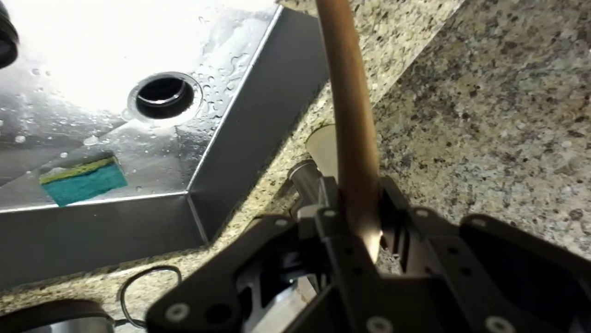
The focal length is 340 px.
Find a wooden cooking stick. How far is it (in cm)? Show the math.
Location: (353, 118)
Edges: (336, 132), (374, 127)
Apparent size = √((374 − 336)² + (132 − 127)²) = 38 px
Physical size ≈ 1.7 cm
Distance = focal length × physical size ÷ apparent size = 340 × 1.7 ÷ 38 = 15.2 cm
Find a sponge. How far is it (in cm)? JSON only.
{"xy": [75, 184], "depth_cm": 56.8}
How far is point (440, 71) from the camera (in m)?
0.45
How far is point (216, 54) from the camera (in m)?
0.51
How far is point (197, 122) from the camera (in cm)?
61.3
